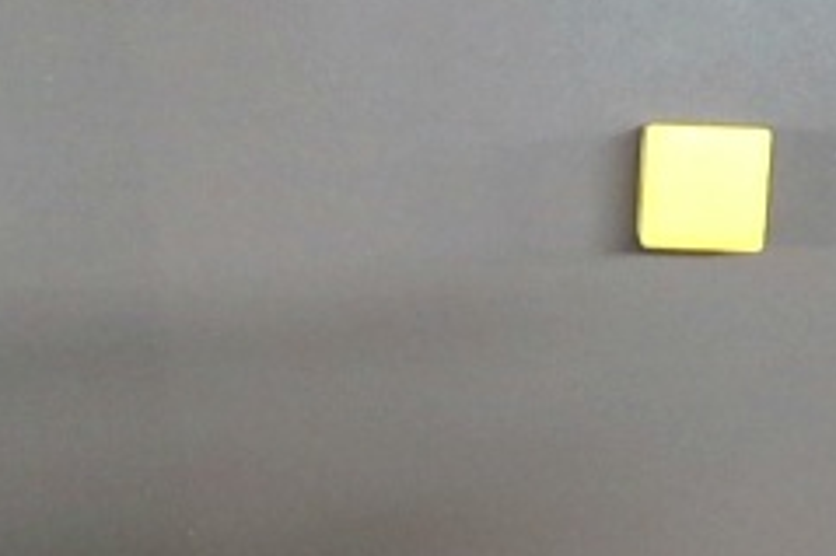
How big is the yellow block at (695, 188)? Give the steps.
True span ≈ 5.1 cm
Endpoints: (642, 186), (768, 191)
Span in pixels = √((768 - 642)² + (191 - 186)²) = 126 px
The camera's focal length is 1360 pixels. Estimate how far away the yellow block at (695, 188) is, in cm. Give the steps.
Distance from the camera = focal length × true span / span in pixels = 1360 × 5.1 / 126 = 55.0 cm
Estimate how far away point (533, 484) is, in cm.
62.5
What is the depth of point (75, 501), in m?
0.64
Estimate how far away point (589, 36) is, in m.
0.58
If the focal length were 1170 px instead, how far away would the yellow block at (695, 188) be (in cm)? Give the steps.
Distance from the camera = focal length × true span / span in pixels = 1170 × 5.1 / 126 = 47.4 cm
